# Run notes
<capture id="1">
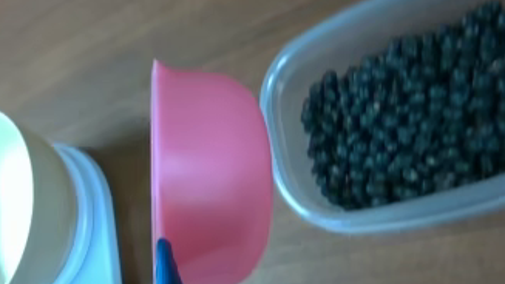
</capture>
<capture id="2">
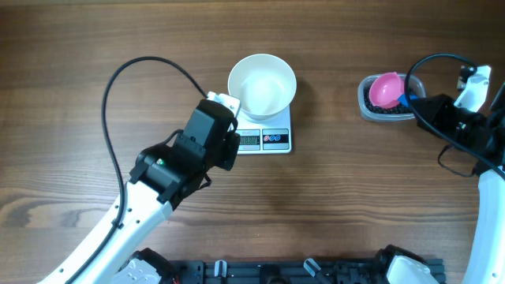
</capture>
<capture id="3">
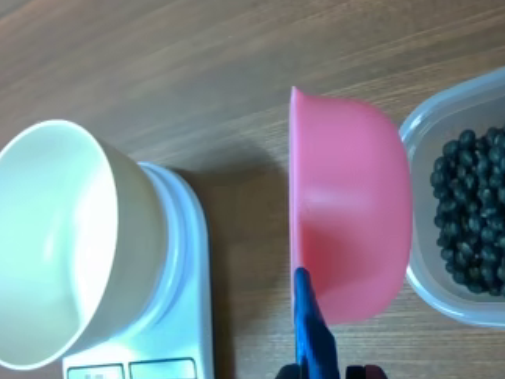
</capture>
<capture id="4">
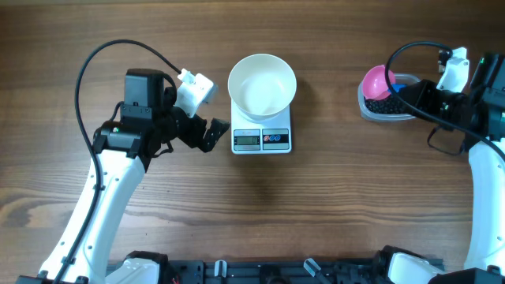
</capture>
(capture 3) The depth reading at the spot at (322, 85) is 38 centimetres.
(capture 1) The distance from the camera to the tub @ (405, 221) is 25 centimetres.
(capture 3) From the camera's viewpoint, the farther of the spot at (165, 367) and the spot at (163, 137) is the spot at (163, 137).
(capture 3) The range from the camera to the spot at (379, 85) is 35 centimetres.
